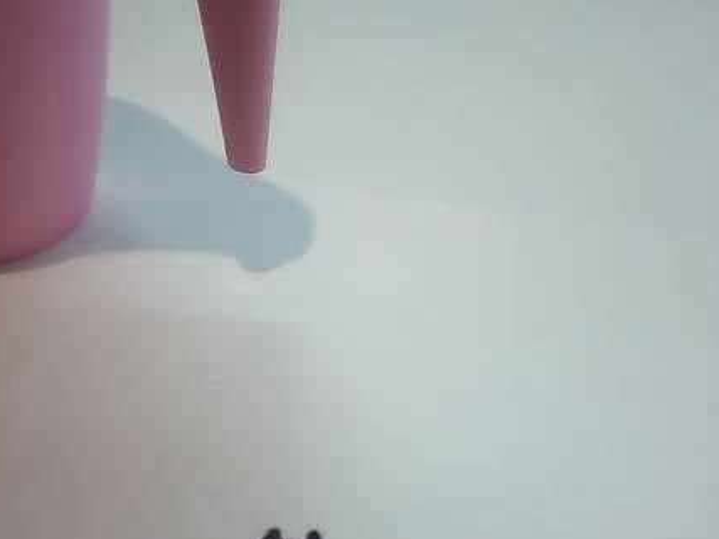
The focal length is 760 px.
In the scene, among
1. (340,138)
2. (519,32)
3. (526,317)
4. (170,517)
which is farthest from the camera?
(519,32)

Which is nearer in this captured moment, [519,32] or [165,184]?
[165,184]

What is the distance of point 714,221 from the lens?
0.333 m

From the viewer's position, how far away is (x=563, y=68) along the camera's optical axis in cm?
43.2

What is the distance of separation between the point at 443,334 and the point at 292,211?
90 mm

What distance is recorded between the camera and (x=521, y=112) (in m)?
0.394

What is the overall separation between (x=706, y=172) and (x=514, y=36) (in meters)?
0.155

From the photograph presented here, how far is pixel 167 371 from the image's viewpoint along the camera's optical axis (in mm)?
257

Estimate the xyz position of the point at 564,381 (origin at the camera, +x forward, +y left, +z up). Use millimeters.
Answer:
(262, -70, -38)

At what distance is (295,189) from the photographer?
335mm

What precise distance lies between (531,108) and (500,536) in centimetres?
24.5

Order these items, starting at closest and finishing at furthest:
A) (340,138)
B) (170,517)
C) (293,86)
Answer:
(170,517) → (340,138) → (293,86)

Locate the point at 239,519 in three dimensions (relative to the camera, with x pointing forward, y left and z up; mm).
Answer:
(218, 34, -71)

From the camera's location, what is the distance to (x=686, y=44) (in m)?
0.462

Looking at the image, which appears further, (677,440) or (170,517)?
(677,440)

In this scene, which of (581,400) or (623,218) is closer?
(581,400)

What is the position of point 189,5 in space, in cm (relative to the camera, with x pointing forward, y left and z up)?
(47.2, 10.5, 16.2)

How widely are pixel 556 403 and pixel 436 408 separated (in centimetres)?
4.0

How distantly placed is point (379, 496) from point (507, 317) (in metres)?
0.090

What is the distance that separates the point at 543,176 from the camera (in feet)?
1.155

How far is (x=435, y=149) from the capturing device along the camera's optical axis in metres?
0.365

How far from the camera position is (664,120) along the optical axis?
395 millimetres

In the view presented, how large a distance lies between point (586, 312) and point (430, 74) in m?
0.187
